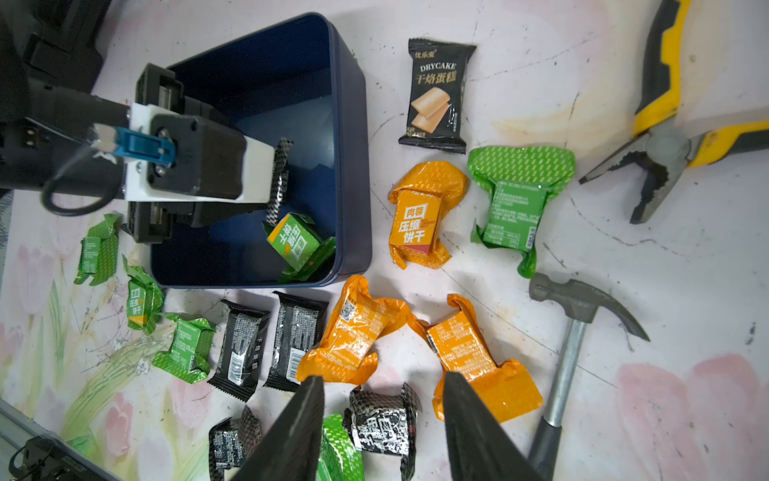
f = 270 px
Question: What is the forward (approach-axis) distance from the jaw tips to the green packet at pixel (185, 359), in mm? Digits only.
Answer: 126

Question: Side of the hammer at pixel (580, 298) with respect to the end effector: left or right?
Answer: right

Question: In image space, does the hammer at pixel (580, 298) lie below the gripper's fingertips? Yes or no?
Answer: No

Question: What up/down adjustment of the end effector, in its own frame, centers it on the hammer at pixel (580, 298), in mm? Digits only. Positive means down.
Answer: 20

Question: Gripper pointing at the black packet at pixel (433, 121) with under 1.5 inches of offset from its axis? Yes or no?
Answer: No

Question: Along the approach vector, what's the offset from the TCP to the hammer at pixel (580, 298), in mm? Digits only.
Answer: 74

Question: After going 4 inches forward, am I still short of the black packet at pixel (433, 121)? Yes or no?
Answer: Yes

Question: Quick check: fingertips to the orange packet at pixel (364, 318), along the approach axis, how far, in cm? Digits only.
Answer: 9.3

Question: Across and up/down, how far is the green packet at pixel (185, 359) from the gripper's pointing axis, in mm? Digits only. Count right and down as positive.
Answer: (-197, 136)

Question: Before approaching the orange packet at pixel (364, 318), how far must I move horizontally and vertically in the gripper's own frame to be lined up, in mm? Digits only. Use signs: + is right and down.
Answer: (-13, 53)

